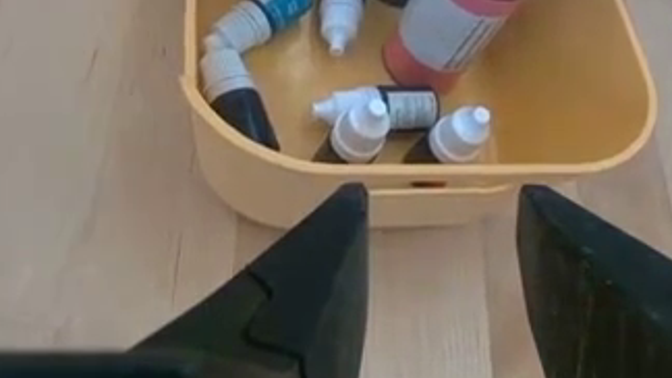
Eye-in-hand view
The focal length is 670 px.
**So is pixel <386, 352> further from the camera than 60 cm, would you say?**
No

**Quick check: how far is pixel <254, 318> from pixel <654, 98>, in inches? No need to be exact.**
Roughly 7 in

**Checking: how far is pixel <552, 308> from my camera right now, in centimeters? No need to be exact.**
Roughly 9 cm

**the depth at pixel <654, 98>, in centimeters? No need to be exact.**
Roughly 20 cm

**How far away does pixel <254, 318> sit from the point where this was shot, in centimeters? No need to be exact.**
Roughly 7 cm

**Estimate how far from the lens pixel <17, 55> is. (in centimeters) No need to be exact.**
Roughly 24 cm

